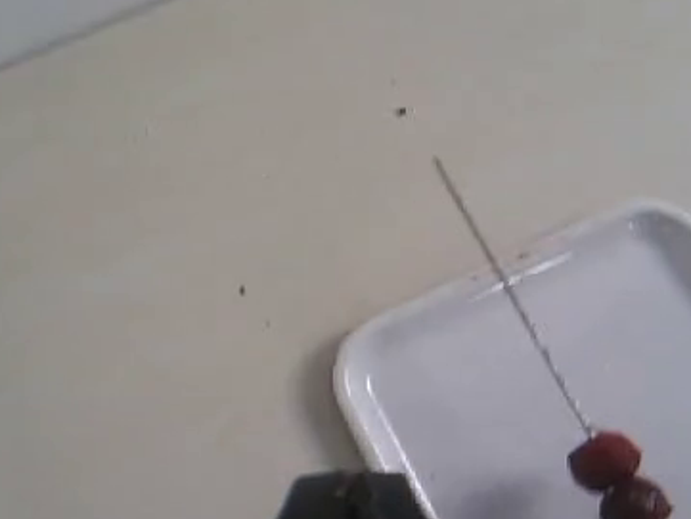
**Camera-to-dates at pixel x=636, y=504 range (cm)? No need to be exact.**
38 cm.

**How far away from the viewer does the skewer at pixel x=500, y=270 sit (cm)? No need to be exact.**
44 cm.

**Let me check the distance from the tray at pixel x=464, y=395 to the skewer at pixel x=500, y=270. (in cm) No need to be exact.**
6 cm.

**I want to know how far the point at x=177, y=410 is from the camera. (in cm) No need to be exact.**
41 cm.

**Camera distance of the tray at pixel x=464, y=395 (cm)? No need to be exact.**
43 cm.

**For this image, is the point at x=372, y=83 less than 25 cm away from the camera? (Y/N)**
N.

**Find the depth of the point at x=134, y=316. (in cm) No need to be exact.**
43 cm.

